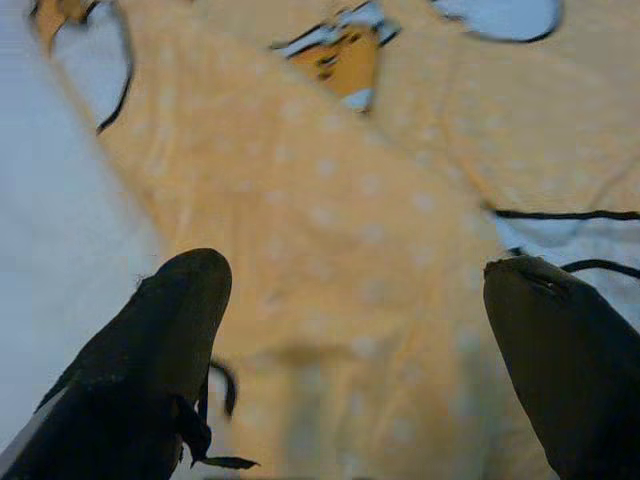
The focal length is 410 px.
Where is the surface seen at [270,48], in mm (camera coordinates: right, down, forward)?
(-44, -159, 327)

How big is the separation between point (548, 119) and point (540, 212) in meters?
0.076

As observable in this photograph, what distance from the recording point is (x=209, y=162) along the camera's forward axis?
0.262m

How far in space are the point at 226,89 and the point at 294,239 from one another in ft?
0.481

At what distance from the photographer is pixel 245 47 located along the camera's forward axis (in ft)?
1.022

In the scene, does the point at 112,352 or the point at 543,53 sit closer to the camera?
the point at 112,352

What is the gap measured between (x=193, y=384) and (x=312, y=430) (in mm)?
116

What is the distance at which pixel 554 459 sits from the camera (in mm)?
73

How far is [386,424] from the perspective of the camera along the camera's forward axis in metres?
0.173

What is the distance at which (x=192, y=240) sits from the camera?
24.5 centimetres

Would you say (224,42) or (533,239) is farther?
(224,42)

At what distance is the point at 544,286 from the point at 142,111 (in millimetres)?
311

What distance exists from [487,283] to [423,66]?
10.13 inches

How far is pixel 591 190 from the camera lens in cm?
26.2

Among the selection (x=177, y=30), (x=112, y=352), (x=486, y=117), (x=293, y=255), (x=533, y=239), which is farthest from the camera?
(x=177, y=30)

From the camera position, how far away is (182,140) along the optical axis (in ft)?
0.917

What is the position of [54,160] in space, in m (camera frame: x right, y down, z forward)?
(-0.195, -0.061, 0.290)

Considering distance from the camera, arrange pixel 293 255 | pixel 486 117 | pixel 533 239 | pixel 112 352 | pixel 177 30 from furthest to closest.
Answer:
pixel 177 30 > pixel 486 117 > pixel 533 239 > pixel 293 255 > pixel 112 352

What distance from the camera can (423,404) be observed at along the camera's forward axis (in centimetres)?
17.4

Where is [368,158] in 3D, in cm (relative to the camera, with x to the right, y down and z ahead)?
(2.4, -4.8, 22.6)

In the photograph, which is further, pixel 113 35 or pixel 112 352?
pixel 113 35

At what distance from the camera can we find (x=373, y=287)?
7.68 inches
